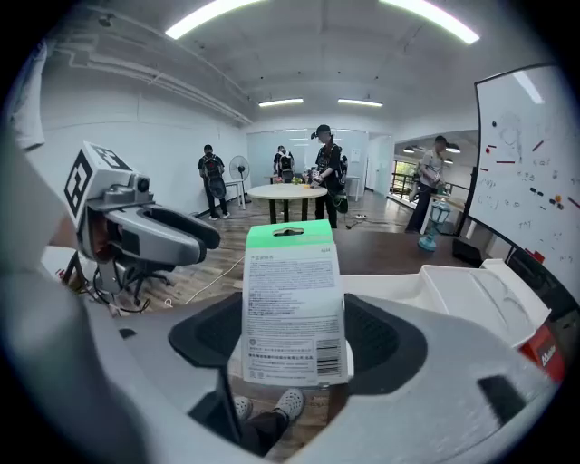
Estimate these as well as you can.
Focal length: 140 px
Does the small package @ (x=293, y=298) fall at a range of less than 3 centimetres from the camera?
no

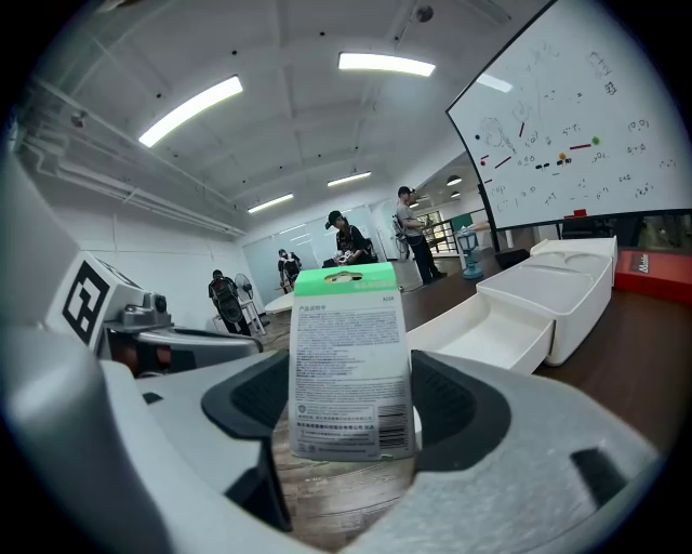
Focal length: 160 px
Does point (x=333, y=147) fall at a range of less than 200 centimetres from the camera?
no

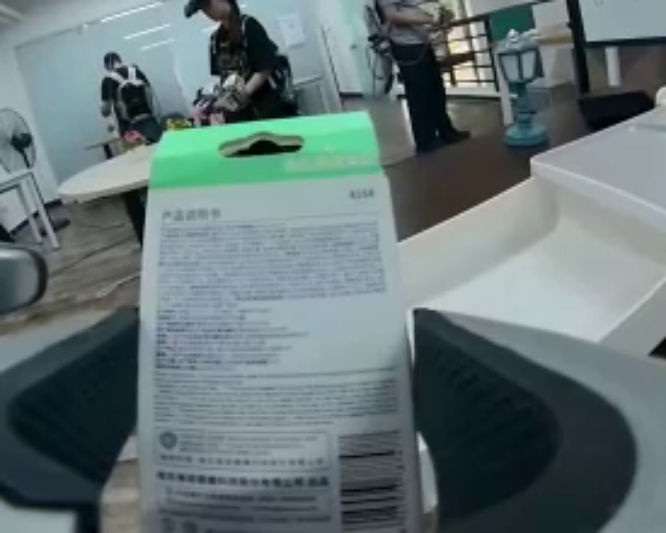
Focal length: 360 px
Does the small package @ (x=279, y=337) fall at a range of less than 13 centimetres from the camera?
yes

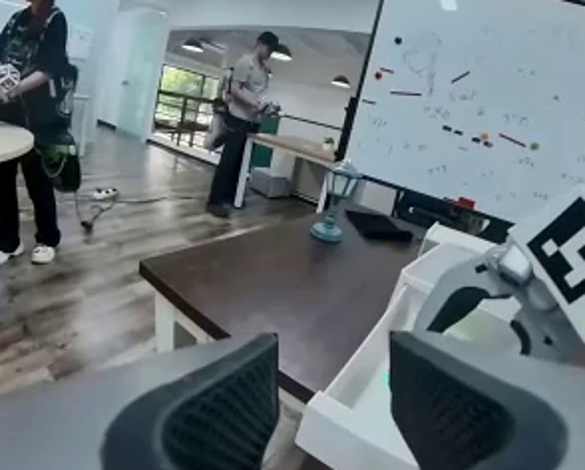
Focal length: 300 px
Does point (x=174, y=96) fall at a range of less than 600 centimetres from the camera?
yes

